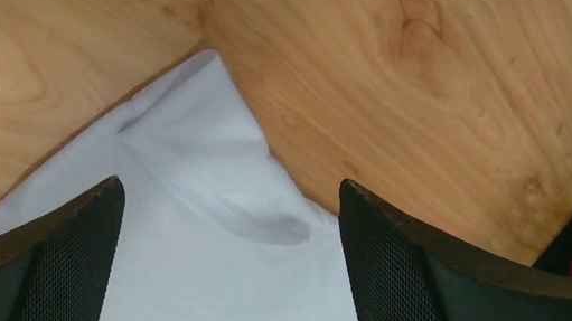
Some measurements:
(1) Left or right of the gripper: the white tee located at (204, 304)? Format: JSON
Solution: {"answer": "left"}
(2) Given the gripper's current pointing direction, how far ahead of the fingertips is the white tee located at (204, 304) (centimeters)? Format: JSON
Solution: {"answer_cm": 3.5}
